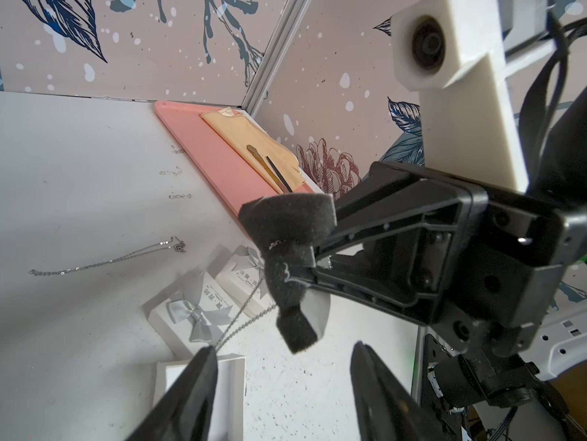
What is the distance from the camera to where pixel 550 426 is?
0.580m

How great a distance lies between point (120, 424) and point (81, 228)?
0.196 meters

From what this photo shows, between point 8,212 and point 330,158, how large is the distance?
0.673m

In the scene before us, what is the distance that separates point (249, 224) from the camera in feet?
0.339

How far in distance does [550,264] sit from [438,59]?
87 millimetres

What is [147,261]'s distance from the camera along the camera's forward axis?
0.299 meters

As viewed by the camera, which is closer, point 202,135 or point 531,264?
point 531,264

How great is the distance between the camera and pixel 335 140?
72.7cm

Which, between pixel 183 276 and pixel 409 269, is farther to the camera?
pixel 183 276

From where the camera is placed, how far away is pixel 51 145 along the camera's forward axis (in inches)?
12.61

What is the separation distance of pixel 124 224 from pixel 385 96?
629mm

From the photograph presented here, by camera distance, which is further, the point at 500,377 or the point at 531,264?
the point at 500,377

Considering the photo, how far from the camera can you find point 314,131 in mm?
752

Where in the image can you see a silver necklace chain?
[245,324]

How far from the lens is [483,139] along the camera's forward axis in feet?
0.360

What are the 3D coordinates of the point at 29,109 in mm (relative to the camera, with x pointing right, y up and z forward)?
(-378, 148, 334)

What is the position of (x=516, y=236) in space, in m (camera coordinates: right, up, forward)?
(0.089, -0.006, 0.103)

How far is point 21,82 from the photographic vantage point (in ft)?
1.184
